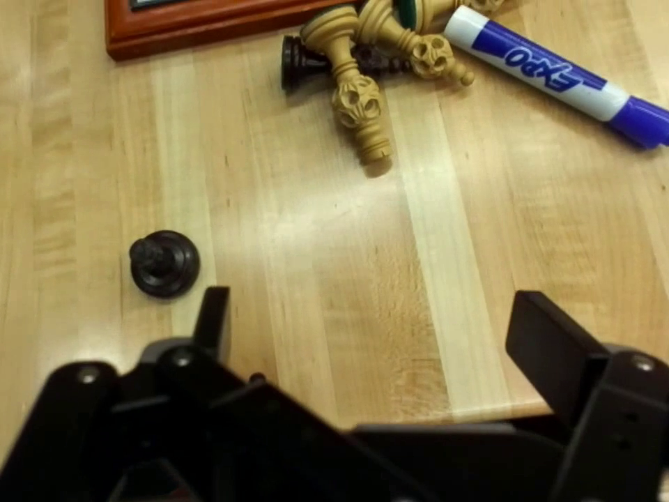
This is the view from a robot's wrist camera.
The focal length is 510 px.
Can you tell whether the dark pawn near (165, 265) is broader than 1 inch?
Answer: yep
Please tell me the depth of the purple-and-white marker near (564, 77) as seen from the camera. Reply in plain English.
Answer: 9.7 inches, roughly.
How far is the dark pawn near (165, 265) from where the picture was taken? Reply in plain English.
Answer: Depth: 10.2 inches.
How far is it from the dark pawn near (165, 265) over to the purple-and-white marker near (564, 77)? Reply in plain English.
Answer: 8.5 inches
